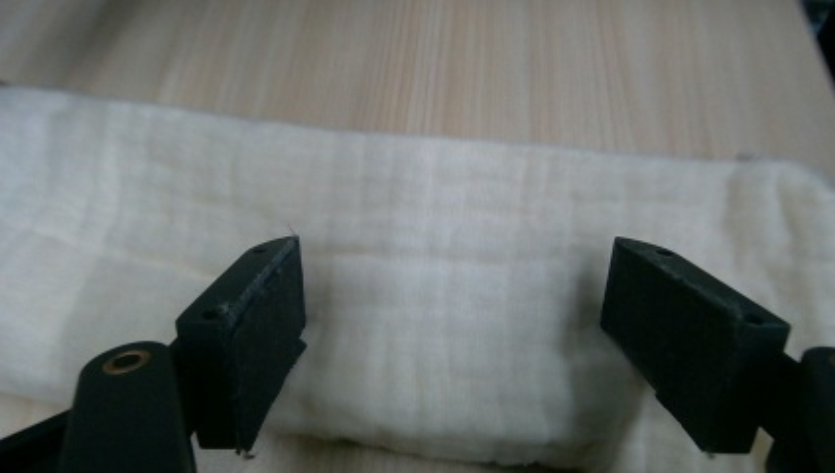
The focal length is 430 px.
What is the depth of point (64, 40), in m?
0.145
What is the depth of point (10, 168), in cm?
12.5
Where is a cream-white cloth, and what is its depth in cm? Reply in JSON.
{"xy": [461, 367], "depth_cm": 10.6}
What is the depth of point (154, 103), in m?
0.135
